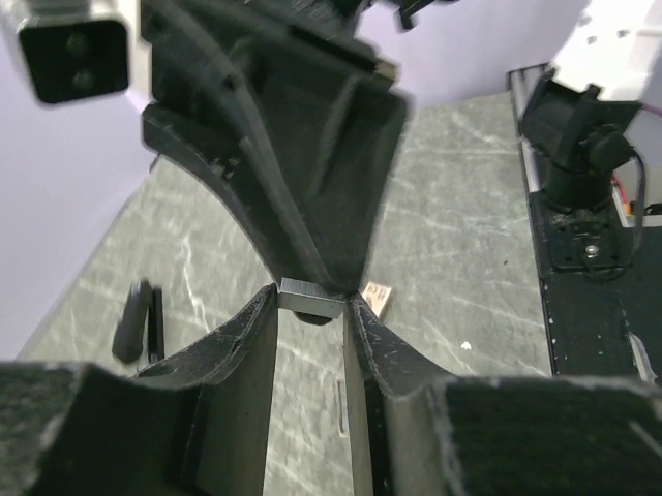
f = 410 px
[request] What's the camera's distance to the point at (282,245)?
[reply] I'd estimate 15.4 centimetres.
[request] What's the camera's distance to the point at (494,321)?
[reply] I'd estimate 40.4 centimetres.
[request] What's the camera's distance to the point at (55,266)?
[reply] I'd estimate 69.2 centimetres.
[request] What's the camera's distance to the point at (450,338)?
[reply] I'd estimate 41.0 centimetres.
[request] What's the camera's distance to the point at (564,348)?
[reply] I'd estimate 36.5 centimetres.
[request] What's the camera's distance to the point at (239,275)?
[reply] I'd estimate 57.0 centimetres.
